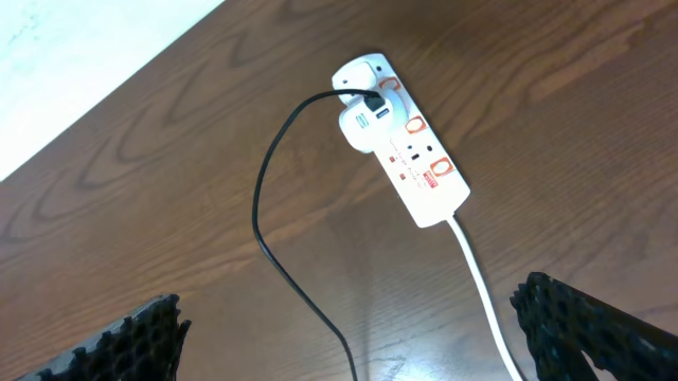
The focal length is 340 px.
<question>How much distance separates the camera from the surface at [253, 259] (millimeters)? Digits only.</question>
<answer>442</answer>
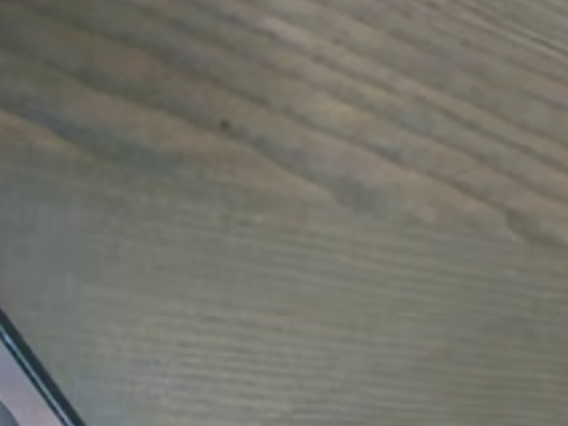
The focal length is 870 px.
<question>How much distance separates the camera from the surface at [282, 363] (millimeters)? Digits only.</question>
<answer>286</answer>
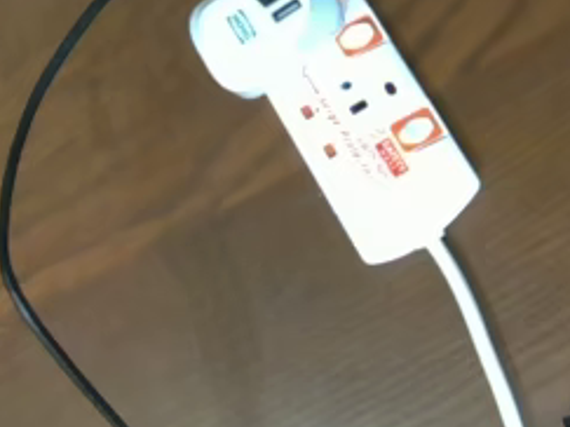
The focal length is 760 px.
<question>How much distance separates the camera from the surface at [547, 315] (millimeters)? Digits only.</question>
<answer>378</answer>
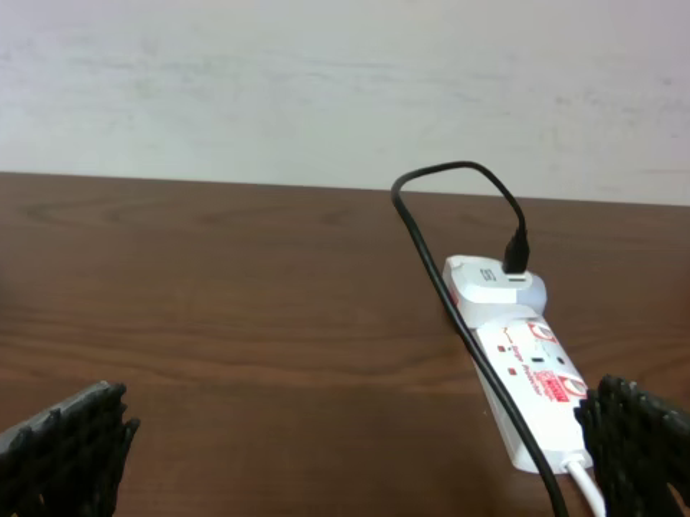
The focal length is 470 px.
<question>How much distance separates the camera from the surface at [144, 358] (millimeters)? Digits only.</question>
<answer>337</answer>
